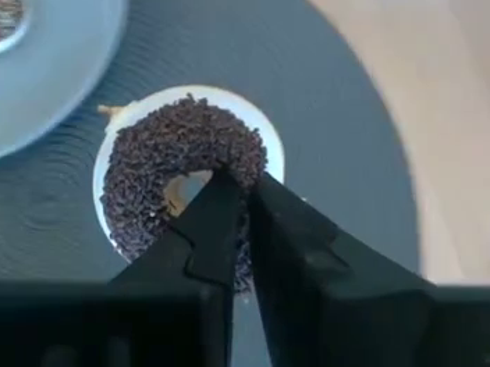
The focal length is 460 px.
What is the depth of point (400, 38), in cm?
26.7
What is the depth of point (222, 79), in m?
0.251
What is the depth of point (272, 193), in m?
0.093
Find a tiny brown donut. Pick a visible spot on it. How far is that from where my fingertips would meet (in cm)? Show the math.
Where the fingertips would meet: pixel (236, 206), depth ≈ 10.9 cm
Tiny brown donut: pixel (191, 139), depth ≈ 10.8 cm
Forward = object depth − fingertip depth = 10.8 − 10.9 = -0.1 cm
Right of the fingertips ≈ -1.1 cm
Down from the fingertips ≈ -1.6 cm
Straight-line distance = √(forward² + right² + down²) = √((-0.1)² + (-1.1)² + (-1.6)²) = 1.9 cm
